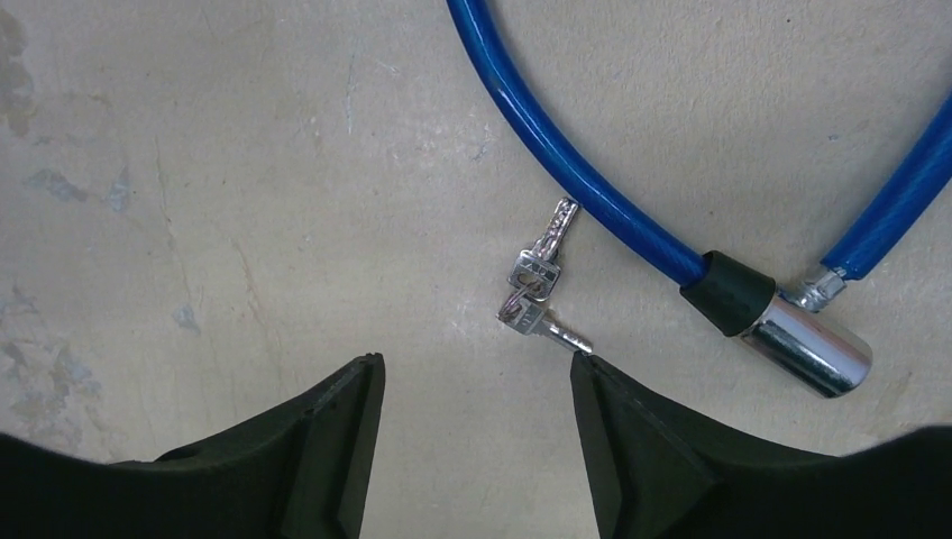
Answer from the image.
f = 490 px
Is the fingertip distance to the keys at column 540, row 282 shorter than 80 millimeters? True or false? true
